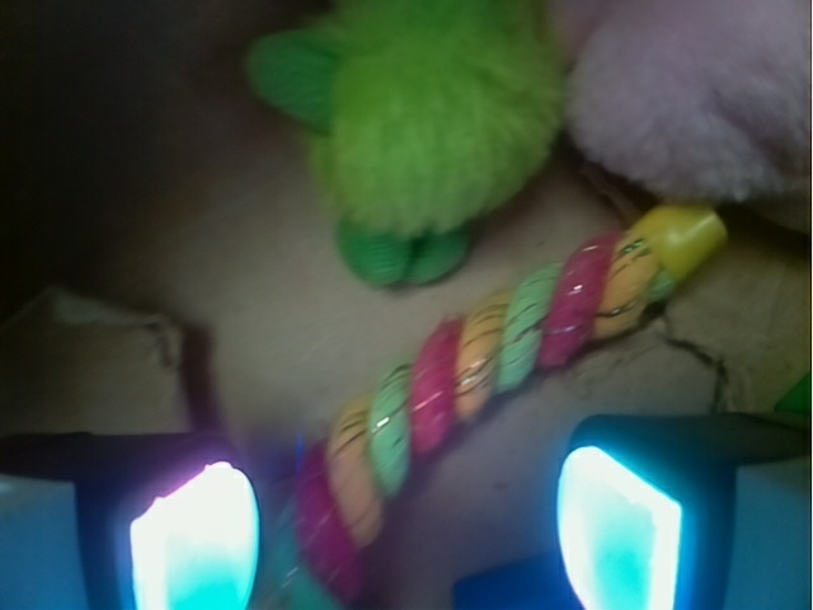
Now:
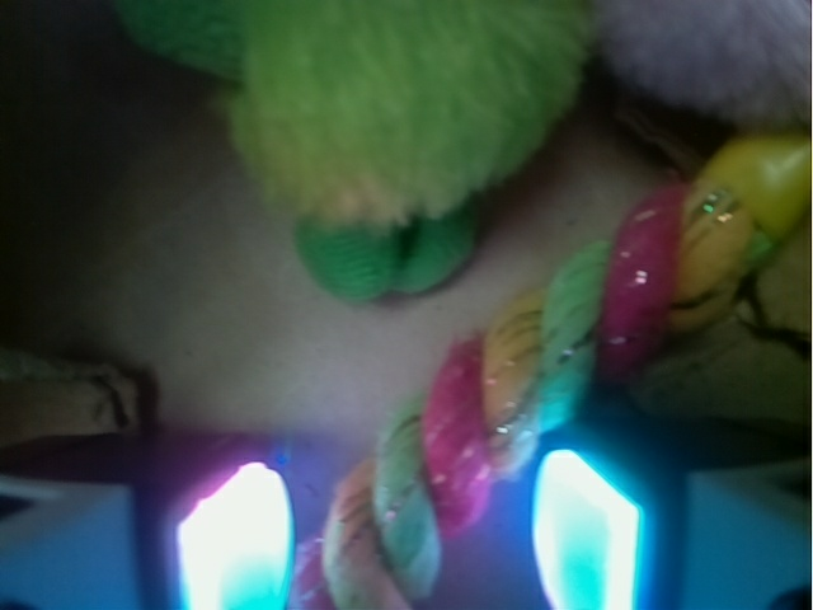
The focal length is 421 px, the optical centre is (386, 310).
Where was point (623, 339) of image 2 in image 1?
[560, 331]
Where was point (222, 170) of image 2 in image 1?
[280, 172]
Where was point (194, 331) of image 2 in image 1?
[245, 293]
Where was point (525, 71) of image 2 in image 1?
[508, 153]
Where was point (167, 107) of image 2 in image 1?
[243, 118]
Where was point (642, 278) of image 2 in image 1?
[577, 291]
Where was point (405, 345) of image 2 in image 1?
[406, 321]
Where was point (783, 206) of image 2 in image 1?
[680, 253]
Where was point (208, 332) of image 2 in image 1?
[256, 296]
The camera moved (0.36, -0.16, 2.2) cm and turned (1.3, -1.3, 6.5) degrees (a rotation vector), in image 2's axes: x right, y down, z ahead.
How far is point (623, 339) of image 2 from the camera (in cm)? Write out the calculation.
In image 1: (560, 331)
Lens distortion: small
Without the rotation = (560, 331) rotated by (-1.3, 1.3, -6.5) degrees = (573, 320)
Parallax in x = 573 - 623 = -50 px
Pixels from centre = 573 - 386 = 187 px
Depth = (focal length * move right - pixels from centre * move ahead) / parallax = (421 * 0.36 - 187 * 2.2) / (-50) = (151.56 - 411.4) / (-50) = -259.84 / (-50) = 5.2 cm
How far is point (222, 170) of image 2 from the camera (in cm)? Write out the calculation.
In image 1: (280, 172)
Lens distortion: small
Without the rotation = (280, 172) rotated by (-1.3, 1.3, -6.5) degrees = (277, 195)
Parallax in x = 277 - 222 = 55 px
Pixels from centre = 277 - 386 = -109 px
Depth = (focal length * move right - pixels from centre * move ahead) / parallax = (421 * 0.36 - (-109) * 2.2) / 55 = (151.56 - (-239.8)) / 55 = 391.36 / 55 = 7.1 cm
